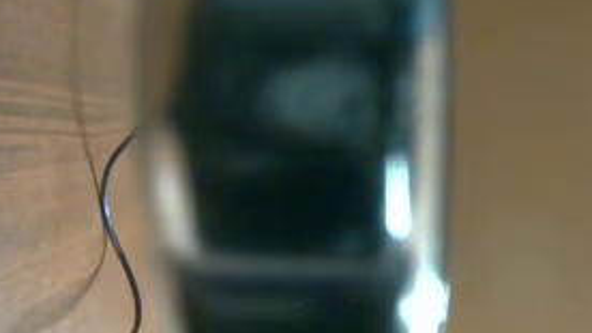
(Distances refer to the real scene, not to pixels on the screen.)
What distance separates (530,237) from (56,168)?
0.759 meters

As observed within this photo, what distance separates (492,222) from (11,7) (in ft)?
2.601

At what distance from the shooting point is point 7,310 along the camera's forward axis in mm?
380

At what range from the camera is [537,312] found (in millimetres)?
1009

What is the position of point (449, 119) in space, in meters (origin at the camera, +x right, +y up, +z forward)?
(0.225, 0.069, 1.000)

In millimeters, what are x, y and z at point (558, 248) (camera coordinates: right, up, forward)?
(386, -120, 994)

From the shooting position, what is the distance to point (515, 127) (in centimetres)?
98.6

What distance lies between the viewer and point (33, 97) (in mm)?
388

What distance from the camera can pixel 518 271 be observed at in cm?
100.7

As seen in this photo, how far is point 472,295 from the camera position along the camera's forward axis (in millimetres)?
1021

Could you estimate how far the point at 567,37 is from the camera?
964 mm

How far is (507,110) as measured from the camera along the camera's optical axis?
98.6 cm

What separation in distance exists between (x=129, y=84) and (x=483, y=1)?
625 mm

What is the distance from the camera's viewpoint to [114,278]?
0.527m

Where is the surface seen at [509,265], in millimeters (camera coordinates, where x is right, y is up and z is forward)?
(316, -145, 1008)

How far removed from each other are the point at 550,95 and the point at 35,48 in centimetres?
77.8
